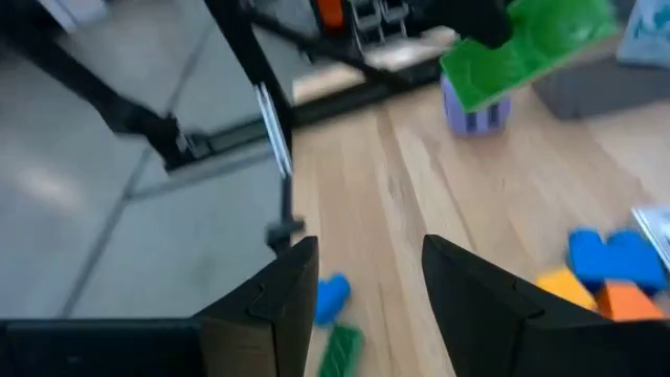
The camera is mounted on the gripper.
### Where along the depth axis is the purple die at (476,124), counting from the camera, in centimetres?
47.5 cm.

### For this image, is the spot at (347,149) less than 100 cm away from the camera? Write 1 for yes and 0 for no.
1

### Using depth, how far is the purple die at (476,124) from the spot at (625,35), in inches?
9.3 in.

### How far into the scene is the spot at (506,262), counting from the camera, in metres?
0.363 m.

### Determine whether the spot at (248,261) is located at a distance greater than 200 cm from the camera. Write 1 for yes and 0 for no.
0

